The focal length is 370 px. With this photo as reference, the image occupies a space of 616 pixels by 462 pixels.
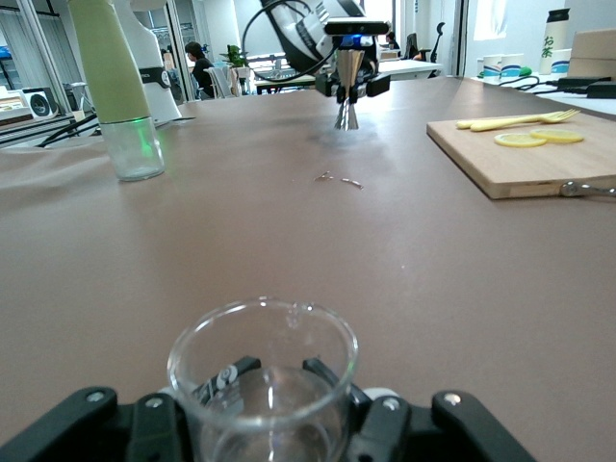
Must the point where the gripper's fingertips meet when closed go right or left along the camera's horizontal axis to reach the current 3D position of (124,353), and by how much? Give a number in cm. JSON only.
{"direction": "left", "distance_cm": 9.2}

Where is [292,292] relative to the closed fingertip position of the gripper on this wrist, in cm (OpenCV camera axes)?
(-0.1, -2.1, 8.1)

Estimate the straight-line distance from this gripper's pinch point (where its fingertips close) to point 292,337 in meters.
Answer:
0.020

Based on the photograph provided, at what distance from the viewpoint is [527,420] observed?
5.80 inches

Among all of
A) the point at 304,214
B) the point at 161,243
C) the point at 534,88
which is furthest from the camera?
the point at 534,88

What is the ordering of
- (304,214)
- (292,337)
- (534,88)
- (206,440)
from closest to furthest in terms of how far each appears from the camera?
(206,440) → (292,337) → (304,214) → (534,88)

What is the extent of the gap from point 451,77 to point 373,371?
158.9 centimetres

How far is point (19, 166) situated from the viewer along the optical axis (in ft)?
2.334

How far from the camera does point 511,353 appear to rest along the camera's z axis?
179mm

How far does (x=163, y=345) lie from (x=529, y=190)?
33.2cm

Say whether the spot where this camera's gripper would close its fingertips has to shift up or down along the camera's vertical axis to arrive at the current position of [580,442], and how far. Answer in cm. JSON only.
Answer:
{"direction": "down", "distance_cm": 1.8}

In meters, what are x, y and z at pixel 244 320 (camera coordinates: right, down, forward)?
(-0.036, 0.048, 0.205)

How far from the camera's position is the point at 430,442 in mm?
97

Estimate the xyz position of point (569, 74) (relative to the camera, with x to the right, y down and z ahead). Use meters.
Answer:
(0.772, -0.471, 1.100)

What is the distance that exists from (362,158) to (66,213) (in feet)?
1.252

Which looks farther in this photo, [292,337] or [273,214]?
[273,214]

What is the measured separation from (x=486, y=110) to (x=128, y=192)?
27.97 inches

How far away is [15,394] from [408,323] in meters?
0.206

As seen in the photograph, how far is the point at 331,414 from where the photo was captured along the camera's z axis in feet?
0.366

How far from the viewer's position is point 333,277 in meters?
0.256

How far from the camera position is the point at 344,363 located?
6.52 inches

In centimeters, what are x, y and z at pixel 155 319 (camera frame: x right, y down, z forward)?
(-9.7, 5.4, 23.3)

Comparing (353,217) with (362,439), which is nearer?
(362,439)

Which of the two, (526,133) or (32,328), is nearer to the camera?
(32,328)

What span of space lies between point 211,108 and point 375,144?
926 millimetres

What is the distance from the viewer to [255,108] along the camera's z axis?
121.2 centimetres

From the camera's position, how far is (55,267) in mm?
311
